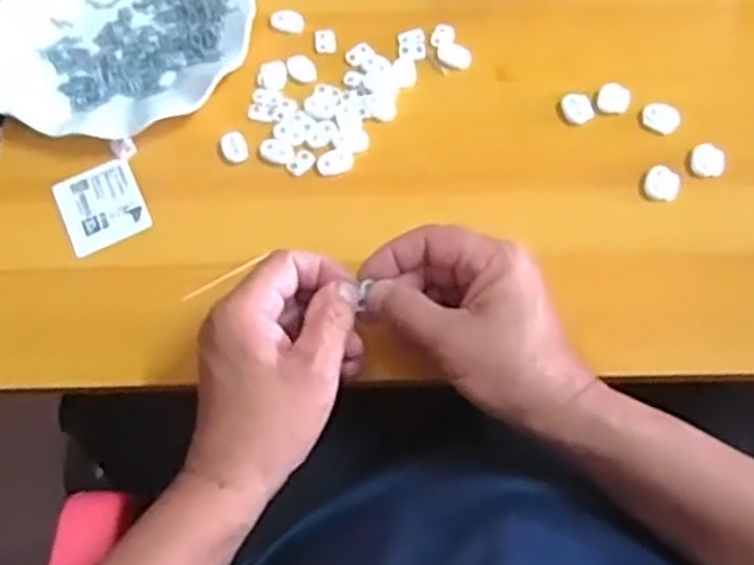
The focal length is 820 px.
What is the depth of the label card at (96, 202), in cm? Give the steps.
Edge pixels: (63, 224), (141, 191)
Physical size ~ 5.4 cm
Size in pixels = sqrt((141 - 63)**2 + (224 - 191)**2) = 85 px
Depth = focal length * physical size / size in pixels = 820 * 5.4 / 85 = 52.1 cm
